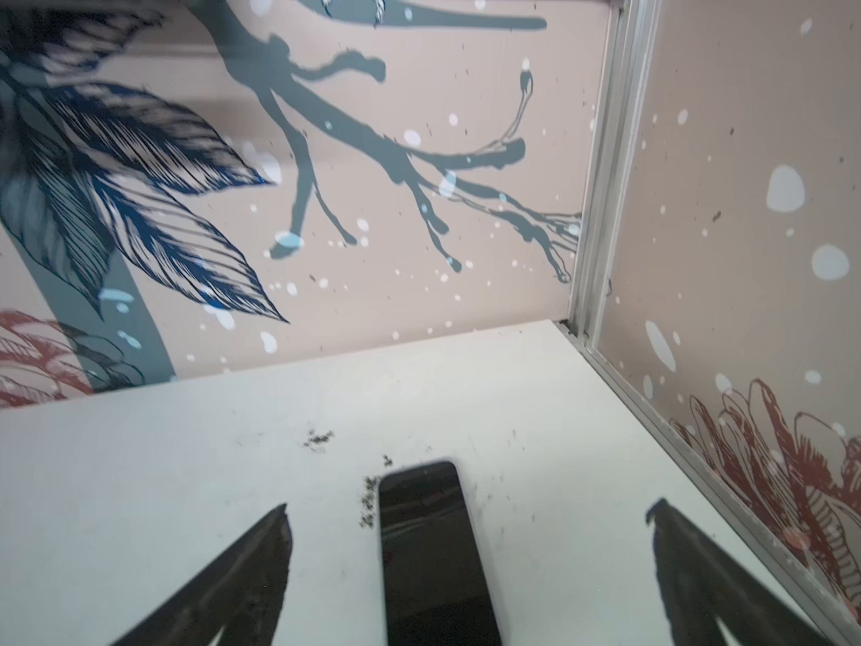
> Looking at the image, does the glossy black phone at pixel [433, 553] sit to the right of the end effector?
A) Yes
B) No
B
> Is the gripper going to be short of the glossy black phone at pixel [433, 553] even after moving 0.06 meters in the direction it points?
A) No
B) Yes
B
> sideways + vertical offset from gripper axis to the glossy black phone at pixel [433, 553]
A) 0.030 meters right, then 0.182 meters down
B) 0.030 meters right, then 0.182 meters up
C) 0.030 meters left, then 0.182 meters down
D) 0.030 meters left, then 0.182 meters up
C
